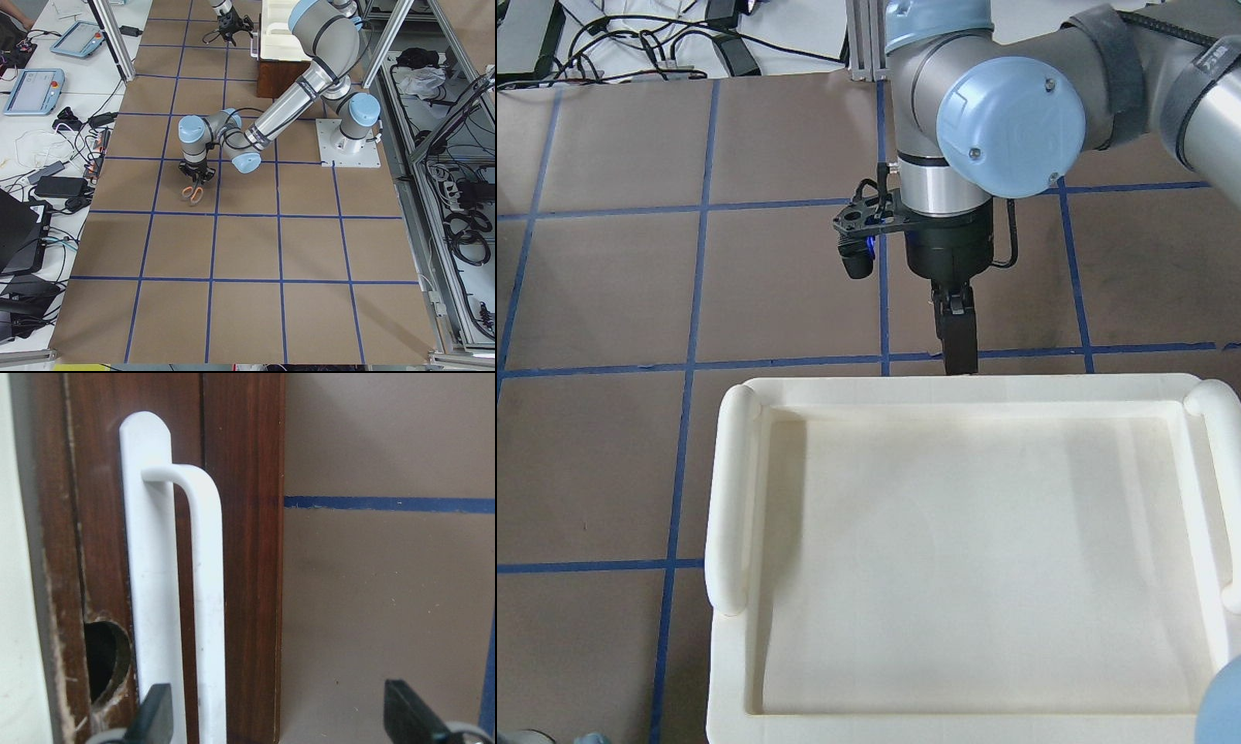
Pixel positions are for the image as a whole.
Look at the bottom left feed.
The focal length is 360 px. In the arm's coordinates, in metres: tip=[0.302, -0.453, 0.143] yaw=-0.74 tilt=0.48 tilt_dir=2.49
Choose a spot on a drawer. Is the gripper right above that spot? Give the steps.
Drawer: at (239, 527)
Spot straight below the gripper: (349, 607)
Error right in the picture ≈ -0.053 m
Error up in the picture ≈ 0.068 m
Picture right, in the arm's axes = (cos(yaw), sin(yaw)) = (cos(-0.74), sin(-0.74)) = (0.738, -0.674)
Picture up, in the arm's axes = (-sin(yaw), cos(yaw)) = (0.674, 0.738)
Move = error right × picture right + error up × picture up = -0.053 × (0.738, -0.674) + 0.068 × (0.674, 0.738) = (0.007, 0.086) m
Goal = tip + move = (0.302, -0.453) + (0.007, 0.086) = (0.309, -0.367) m
Length of the move = √(0.007² + 0.086²) = 0.086 m
Lined up (within 0.02 m)? 0.086 ≥ 0.02, so no
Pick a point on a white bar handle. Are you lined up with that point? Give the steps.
White bar handle: at (205, 605)
Spot straight below the gripper: (349, 607)
Error right in the picture ≈ -0.022 m
Error up in the picture ≈ 0.042 m
Picture right, in the arm's axes = (cos(yaw), sin(yaw)) = (cos(-0.74), sin(-0.74)) = (0.738, -0.674)
Picture up, in the arm's axes = (-sin(yaw), cos(yaw)) = (0.674, 0.738)
Move = error right × picture right + error up × picture up = -0.022 × (0.738, -0.674) + 0.042 × (0.674, 0.738) = (0.012, 0.046) m
Goal = tip + move = (0.302, -0.453) + (0.012, 0.046) = (0.314, -0.407) m
Length of the move = √(0.012² + 0.046²) = 0.048 m
Lined up (within 0.02 m)? 0.048 ≥ 0.02, so no
